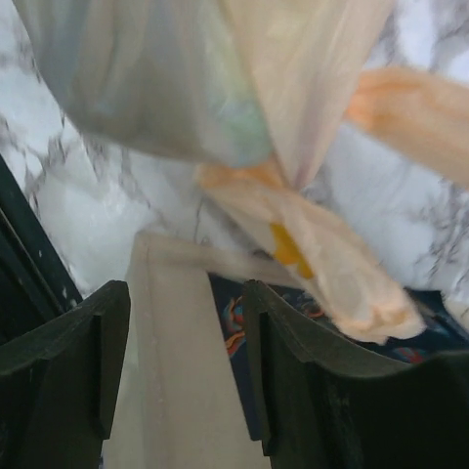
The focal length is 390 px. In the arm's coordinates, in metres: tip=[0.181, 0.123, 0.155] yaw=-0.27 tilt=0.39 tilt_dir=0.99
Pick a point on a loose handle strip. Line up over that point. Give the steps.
Loose handle strip: pixel (434, 127)
Going straight down, the gripper lands at: (168, 166)
Gap right in the picture ≈ 0.112 m
Gap up in the picture ≈ 0.051 m
Picture right, in the arm's axes = (cos(yaw), sin(yaw)) = (cos(-0.27), sin(-0.27)) = (0.964, -0.267)
Picture up, in the arm's axes = (-sin(yaw), cos(yaw)) = (0.267, 0.964)
Move = gap right × picture right + gap up × picture up = 0.112 × (0.964, -0.267) + 0.051 × (0.267, 0.964) = (0.122, 0.019) m
New position = tip + move = (0.181, 0.123) + (0.122, 0.019) = (0.303, 0.142) m
Length of the move = √(0.122² + 0.019²) = 0.123 m
Lined up already (within 0.02 m)? 0.123 ≥ 0.02, so no
